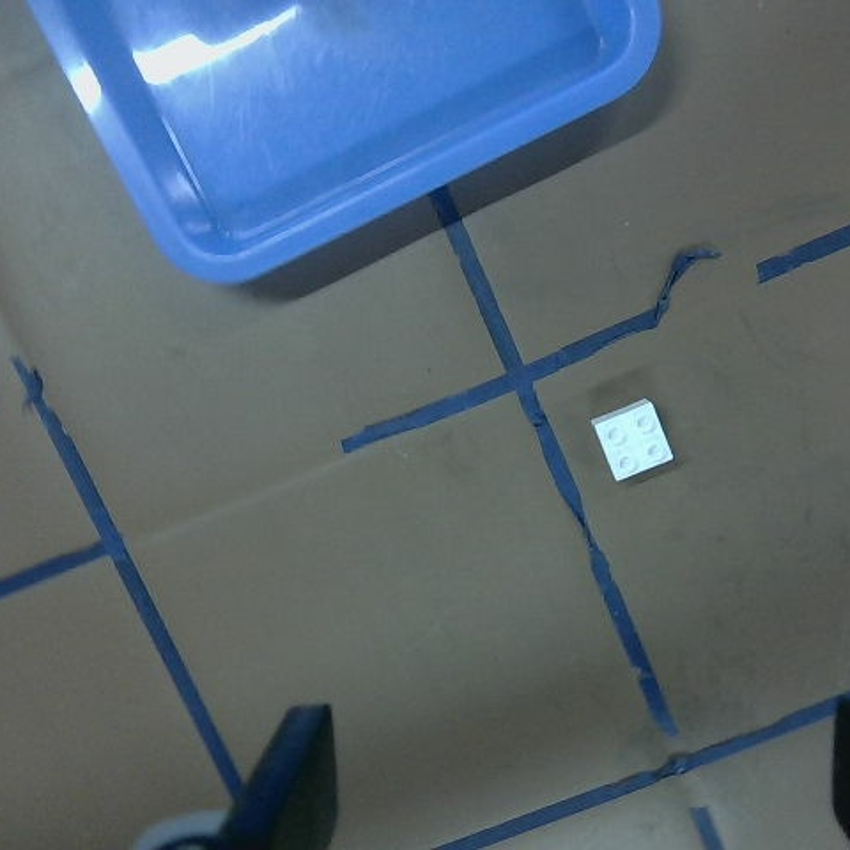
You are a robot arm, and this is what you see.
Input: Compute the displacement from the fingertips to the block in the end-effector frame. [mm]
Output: right by 47mm; up by 19mm; forward by 268mm
